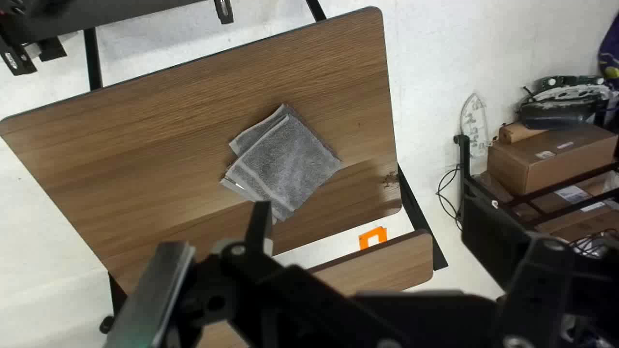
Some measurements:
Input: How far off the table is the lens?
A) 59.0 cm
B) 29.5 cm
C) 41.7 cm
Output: A) 59.0 cm
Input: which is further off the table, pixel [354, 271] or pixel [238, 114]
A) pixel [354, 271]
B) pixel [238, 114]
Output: A) pixel [354, 271]
